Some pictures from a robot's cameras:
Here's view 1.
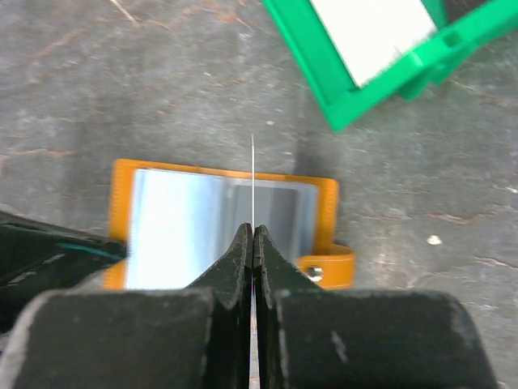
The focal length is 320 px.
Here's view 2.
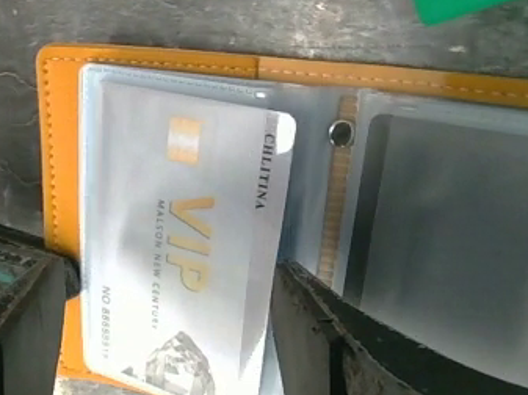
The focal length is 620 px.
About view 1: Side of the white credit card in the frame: right.
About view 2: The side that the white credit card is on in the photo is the left.
